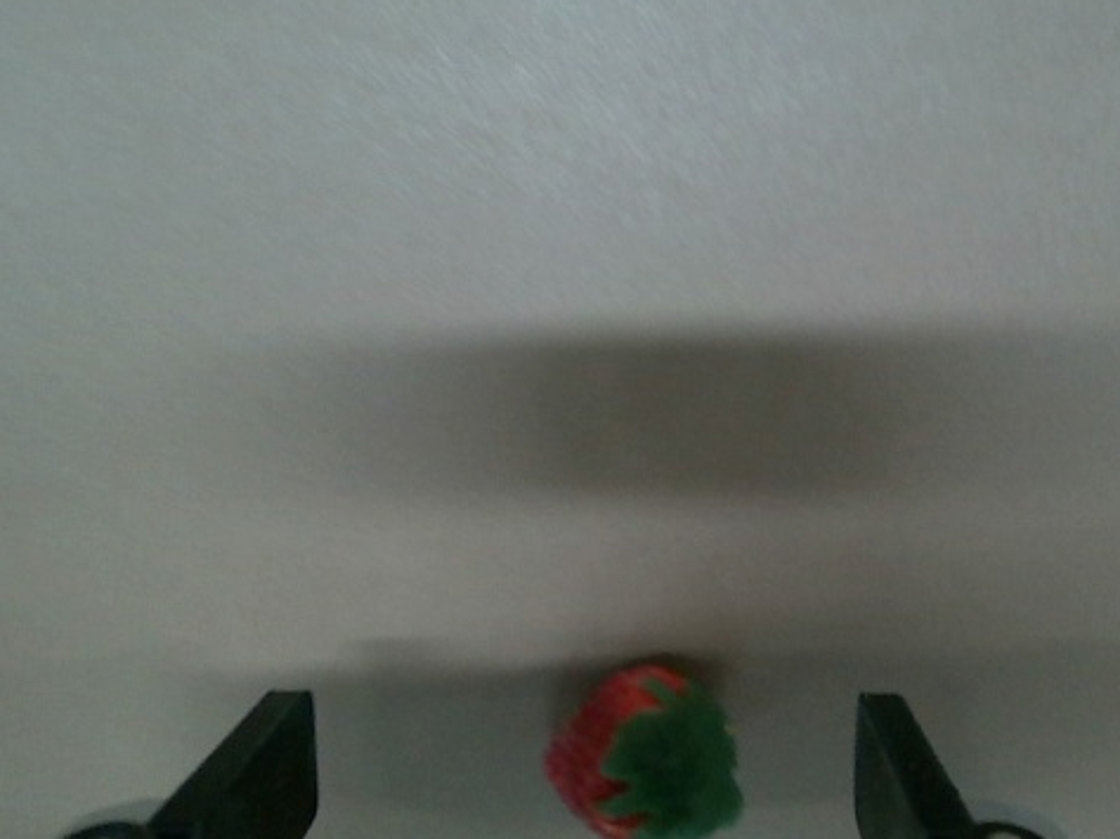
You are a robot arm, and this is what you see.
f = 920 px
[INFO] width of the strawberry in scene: 3.1 centimeters
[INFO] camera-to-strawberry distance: 15.7 centimeters
